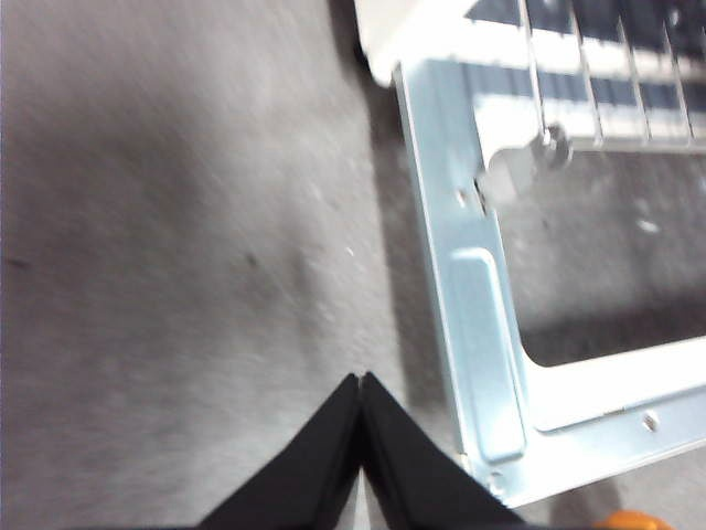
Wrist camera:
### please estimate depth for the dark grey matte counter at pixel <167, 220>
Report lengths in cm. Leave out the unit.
18.4

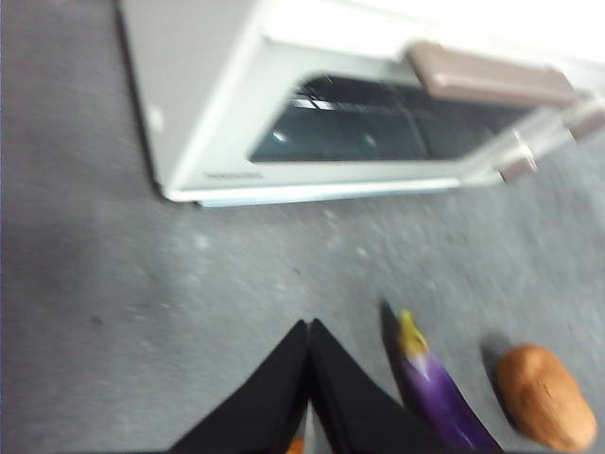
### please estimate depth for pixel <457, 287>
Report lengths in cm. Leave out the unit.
42.5

